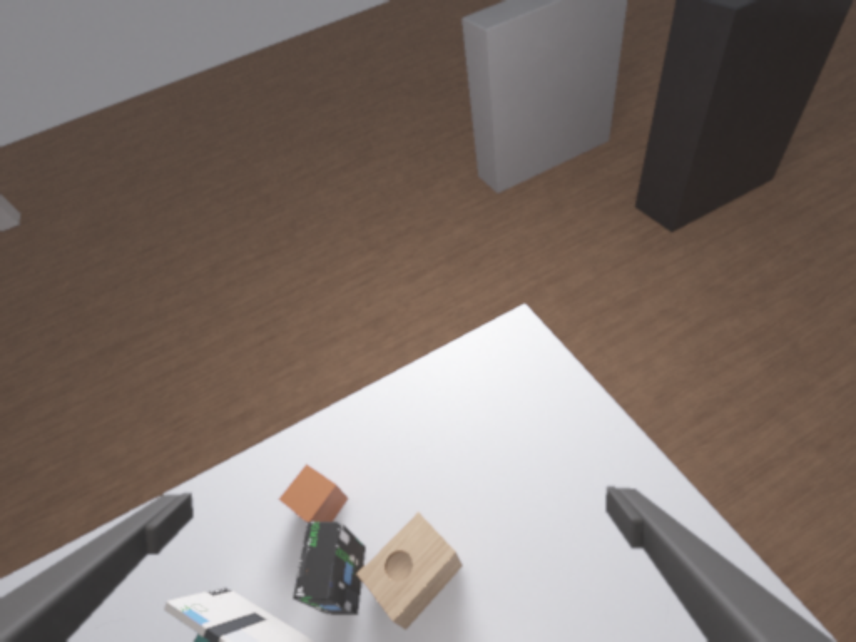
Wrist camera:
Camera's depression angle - 50 degrees
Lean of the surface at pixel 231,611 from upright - 19 degrees
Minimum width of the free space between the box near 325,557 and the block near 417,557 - 10 mm
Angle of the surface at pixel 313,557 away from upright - 90 degrees
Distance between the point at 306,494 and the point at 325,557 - 94 mm
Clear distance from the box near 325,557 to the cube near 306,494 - 21 mm
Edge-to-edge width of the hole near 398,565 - 26 mm
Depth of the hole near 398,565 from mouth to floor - 7 mm
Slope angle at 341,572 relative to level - 89 degrees
